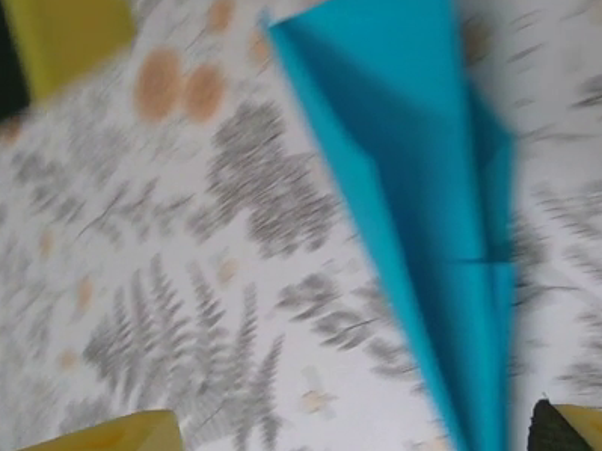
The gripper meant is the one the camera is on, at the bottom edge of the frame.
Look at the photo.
how far is the blue paper sheet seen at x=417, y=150 off the gripper centerline, left or right in m?
Answer:
0.021 right
How much approach distance remains between the fingertips and the blue paper sheet in m?
Answer:
0.115
how far up or down should you move the gripper, in its own frame, to line up on the blue paper sheet in m?
Answer:
0.007 up
